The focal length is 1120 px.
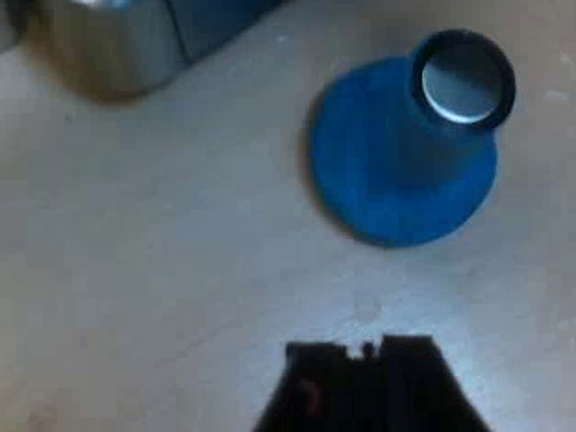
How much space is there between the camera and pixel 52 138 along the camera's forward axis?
0.30 m

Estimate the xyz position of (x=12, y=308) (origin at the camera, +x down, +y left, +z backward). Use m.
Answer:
(0.024, 0.070, -0.293)

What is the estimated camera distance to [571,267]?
0.31 meters

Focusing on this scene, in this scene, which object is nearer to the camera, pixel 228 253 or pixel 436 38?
pixel 436 38

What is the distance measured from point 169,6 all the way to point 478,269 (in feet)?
0.36

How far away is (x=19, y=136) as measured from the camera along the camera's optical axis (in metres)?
0.30

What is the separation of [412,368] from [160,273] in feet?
0.65

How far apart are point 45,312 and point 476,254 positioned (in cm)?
11.6

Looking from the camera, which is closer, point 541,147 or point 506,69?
point 506,69

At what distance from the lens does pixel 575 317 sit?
307 millimetres

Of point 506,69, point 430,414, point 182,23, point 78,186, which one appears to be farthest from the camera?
point 78,186

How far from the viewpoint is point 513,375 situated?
30.2cm

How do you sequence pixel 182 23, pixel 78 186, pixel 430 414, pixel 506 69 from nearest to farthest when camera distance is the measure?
pixel 430 414
pixel 506 69
pixel 182 23
pixel 78 186

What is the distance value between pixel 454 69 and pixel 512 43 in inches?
3.35

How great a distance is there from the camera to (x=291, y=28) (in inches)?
12.43

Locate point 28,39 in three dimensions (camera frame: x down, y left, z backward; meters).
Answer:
(-0.048, 0.070, -0.307)

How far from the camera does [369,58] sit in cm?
31.6

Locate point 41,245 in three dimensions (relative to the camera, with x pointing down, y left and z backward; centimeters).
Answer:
(0.8, 6.4, -29.7)

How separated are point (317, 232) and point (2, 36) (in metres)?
0.10

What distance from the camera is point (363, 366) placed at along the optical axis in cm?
10.8

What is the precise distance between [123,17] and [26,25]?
5.7 centimetres

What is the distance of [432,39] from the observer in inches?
9.64

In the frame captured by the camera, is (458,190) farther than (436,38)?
Yes
